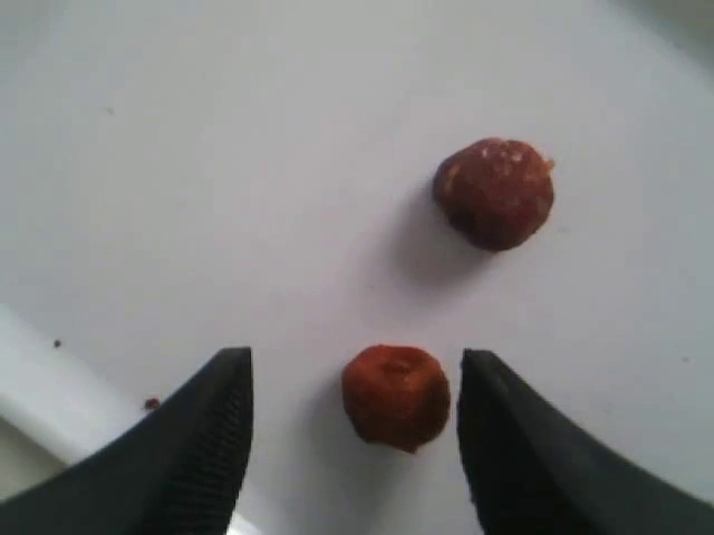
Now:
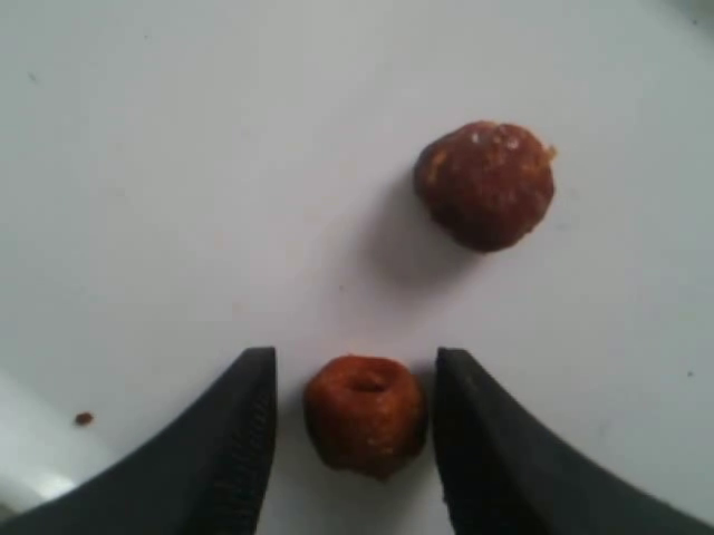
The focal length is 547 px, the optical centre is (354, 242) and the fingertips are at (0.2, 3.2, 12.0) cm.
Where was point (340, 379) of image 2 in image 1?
[373, 364]
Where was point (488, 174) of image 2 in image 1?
[496, 183]
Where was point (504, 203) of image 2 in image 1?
[511, 208]
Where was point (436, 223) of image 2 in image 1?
[453, 227]
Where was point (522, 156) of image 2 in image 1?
[525, 168]
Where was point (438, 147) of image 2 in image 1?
[454, 161]
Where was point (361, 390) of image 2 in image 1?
[391, 372]
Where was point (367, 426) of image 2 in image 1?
[397, 403]
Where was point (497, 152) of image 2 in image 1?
[503, 164]
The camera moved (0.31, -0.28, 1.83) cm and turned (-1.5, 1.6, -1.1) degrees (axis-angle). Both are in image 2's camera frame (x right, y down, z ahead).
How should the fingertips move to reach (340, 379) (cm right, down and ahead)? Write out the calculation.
In image 1: (373, 364)
Lens distortion: small
With the camera's turn undone = (373, 364) rotated by (1.5, -1.6, 1.1) degrees = (355, 349)
Disparity in y = 349 - 379 = -30 px
Pixels from centre = 349 - 242 = 107 px
Depth = (focal length * move down - pixels from centre * move ahead) / disparity = (547 * (-0.28) - 107 * 1.83) / (-30) = (-153.16 - 195.81) / (-30) = -348.97 / (-30) = 11.6 cm
Right of the camera = (x - centre x) * depth / focal length = (340 - 354) * 11.6 / 547 = -0.3 cm
Down from the camera = (y - centre y) * depth / focal length = (379 - 242) * 11.6 / 547 = 2.9 cm
Offset = (right, down, depth) - fingertips = (-0.3, 2.9, 11.6) - (0.2, 3.2, 12.0) = (-0.5, -0.3, -0.4) cm
If I closed now, would that point be between the fingertips? yes
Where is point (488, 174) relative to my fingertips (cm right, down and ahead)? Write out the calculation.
In image 1: (496, 183)
Lens distortion: small
With the camera's turn undone = (496, 183) rotated by (1.5, -1.6, 1.1) degrees = (481, 172)
Disparity in x = 481 - 488 = -7 px, too small to triangulate
Estimated depth: about 10.6 cm
Right of the camera = (x - centre x) * depth / focal length = (488 - 354) * 10.6 / 547 = 2.6 cm
Down from the camera = (y - centre y) * depth / focal length = (174 - 242) * 10.6 / 547 = -1.3 cm
Offset = (right, down, depth) - fingertips = (2.6, -1.3, 10.6) - (0.2, 3.2, 12.0) = (2.4, -4.5, -1.4) cm
If I closed now, would that point be between the fingertips? no
